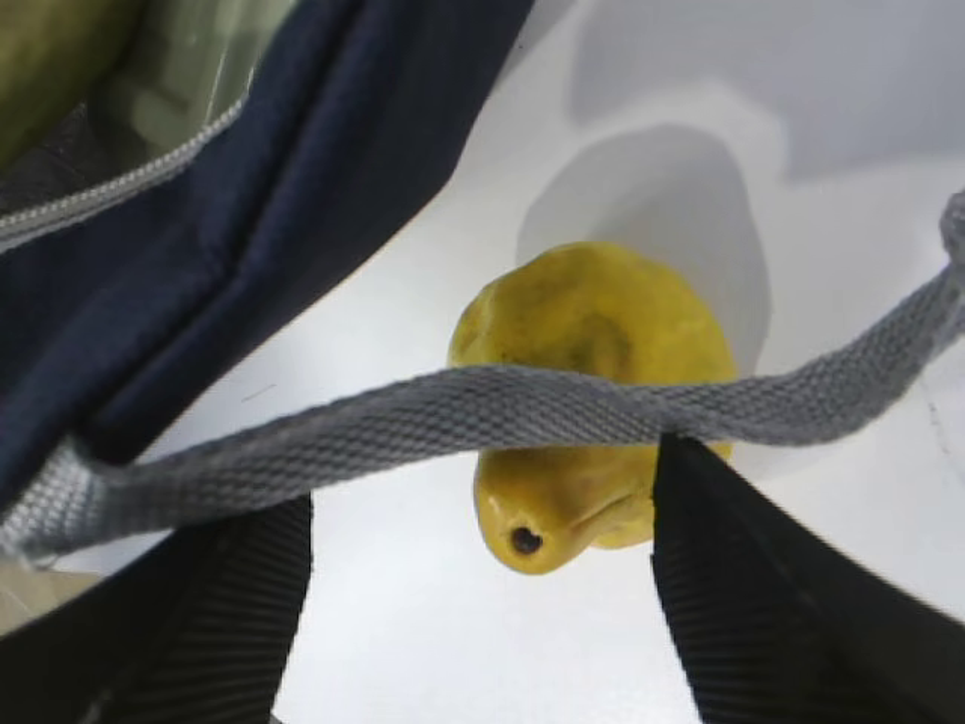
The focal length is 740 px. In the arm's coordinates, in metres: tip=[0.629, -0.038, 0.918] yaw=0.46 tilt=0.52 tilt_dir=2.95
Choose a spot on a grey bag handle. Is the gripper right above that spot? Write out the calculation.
Grey bag handle: pixel (498, 415)
Spot straight below the gripper: (513, 463)
Gap right in the picture ≈ 0.008 m (measured parallel to the ground, though from here the point appears left of the landing spot)
Gap up in the picture ≈ 0.015 m
Picture right, in the arm's axes = (cos(yaw), sin(yaw)) = (cos(0.46), sin(0.46)) = (0.896, 0.444)
Picture up, in the arm's axes = (-sin(yaw), cos(yaw)) = (-0.444, 0.896)
Move = gap right × picture right + gap up × picture up = 0.008 × (0.896, 0.444) + 0.015 × (-0.444, 0.896) = (0.001, 0.017) m
Target = tip + move = (0.629, -0.038) + (0.001, 0.017) = (0.630, -0.021) m
Length of the move = √(0.001² + 0.017²) = 0.017 m
Lined up (within 0.02 m)? 0.017 < 0.02, so yes
